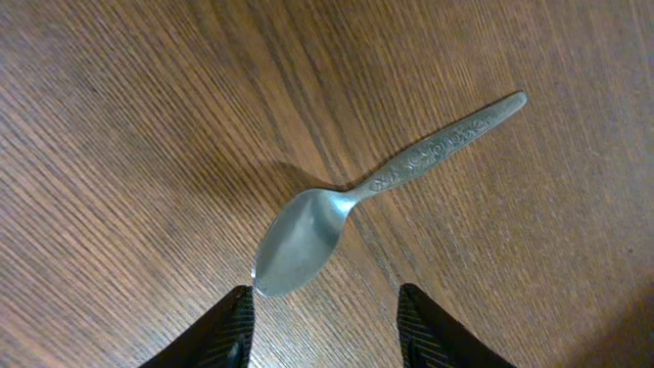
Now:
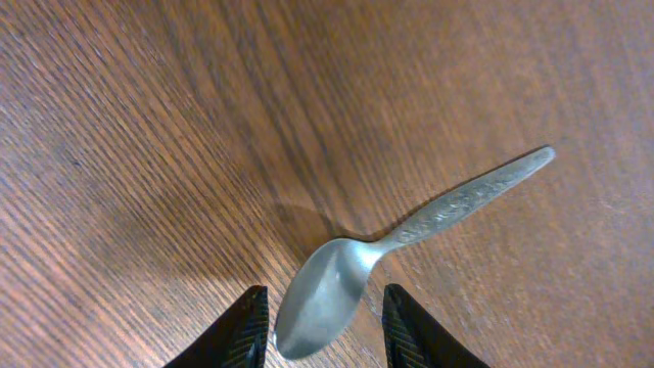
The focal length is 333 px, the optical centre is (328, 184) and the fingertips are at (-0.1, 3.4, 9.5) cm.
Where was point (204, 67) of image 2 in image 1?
[209, 1]
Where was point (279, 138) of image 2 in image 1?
[279, 72]
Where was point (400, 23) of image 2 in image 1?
out of view
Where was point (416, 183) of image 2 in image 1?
[408, 121]
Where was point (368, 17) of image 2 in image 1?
out of view
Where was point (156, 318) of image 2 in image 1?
[170, 233]
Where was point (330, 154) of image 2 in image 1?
[327, 89]
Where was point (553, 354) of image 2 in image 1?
[531, 287]
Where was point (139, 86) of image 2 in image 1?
[148, 17]
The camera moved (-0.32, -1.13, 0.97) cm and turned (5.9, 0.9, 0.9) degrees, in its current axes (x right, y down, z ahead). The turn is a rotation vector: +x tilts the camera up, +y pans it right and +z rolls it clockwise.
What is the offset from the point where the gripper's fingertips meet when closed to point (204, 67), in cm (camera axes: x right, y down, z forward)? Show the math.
Match in image 1: (209, 1)
Lens distortion: small
Without the rotation = (209, 1) rotated by (-5.9, -0.9, -0.9) degrees = (207, 44)
Disparity in y = 44 - 67 = -23 px
Pixels from centre = 44 - 184 = -140 px
Depth = (focal length × move down - pixels from centre × move ahead) / disparity = (333 × (-1.13) - (-140) × 0.97) / (-23) = (-376.29 - (-135.8)) / (-23) = -240.49 / (-23) = 10.5 cm
Right of the camera = (x - centre x) × depth / focal length = (204 - 328) × 10.5 / 333 = -3.9 cm
Down from the camera = (y - centre y) × depth / focal length = (67 - 184) × 10.5 / 333 = -3.7 cm
From the fingertips = (right, down, depth) - fingertips = (-3.9, -3.7, 10.5) - (-0.1, 3.4, 9.5) = (-3.8, -7.1, 1.0) cm
Between the fingers? no
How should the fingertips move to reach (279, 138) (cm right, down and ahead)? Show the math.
Match in image 1: (279, 72)
Lens distortion: small
Without the rotation = (279, 72) rotated by (-5.9, -0.9, -0.9) degrees = (274, 110)
Disparity in y = 110 - 138 = -28 px
Pixels from centre = 110 - 184 = -74 px
Depth = (focal length × move down - pixels from centre × move ahead) / disparity = (333 × (-1.13) - (-74) × 0.97) / (-28) = (-376.29 - (-71.78)) / (-28) = -304.51 / (-28) = 10.9 cm
Right of the camera = (x - centre x) × depth / focal length = (279 - 328) × 10.9 / 333 = -1.6 cm
Down from the camera = (y - centre y) × depth / focal length = (138 - 184) × 10.9 / 333 = -1.5 cm
From the fingertips = (right, down, depth) - fingertips = (-1.6, -1.5, 10.9) - (-0.1, 3.4, 9.5) = (-1.5, -4.9, 1.4) cm
Between the fingers? no
